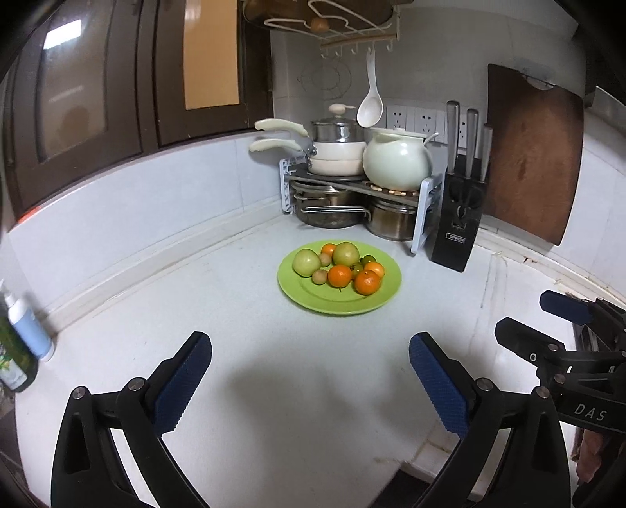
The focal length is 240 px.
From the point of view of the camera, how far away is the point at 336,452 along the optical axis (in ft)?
0.62

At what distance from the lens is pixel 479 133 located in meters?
0.27

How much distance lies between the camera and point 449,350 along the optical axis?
0.28 meters

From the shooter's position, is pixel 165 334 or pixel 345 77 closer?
pixel 165 334

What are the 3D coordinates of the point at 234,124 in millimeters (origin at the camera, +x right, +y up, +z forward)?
(-206, 383, 553)

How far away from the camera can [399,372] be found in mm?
268

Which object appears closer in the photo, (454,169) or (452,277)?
(454,169)

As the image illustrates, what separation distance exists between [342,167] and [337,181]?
0.133 feet

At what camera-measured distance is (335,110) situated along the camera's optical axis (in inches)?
20.18

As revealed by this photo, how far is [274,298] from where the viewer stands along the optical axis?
398 mm

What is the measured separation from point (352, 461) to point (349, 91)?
2.491 feet

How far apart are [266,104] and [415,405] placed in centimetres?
78.2

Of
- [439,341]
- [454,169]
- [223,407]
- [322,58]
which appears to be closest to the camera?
[223,407]

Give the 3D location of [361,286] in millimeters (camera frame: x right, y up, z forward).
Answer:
(82, -34, 376)

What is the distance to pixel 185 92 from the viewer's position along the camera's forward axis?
0.42m

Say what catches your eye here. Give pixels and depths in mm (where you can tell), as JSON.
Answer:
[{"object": "rack", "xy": [352, 183], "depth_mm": 525}, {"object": "pale green pot", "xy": [397, 162], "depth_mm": 415}, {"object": "green plate", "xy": [313, 301], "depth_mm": 369}, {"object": "black knife block", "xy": [456, 231], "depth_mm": 416}, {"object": "wooden cutting board", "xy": [536, 156]}, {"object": "white countertop", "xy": [195, 305], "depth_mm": 384}]

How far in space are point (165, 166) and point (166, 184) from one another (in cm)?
4.0

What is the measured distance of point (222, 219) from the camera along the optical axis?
572 mm
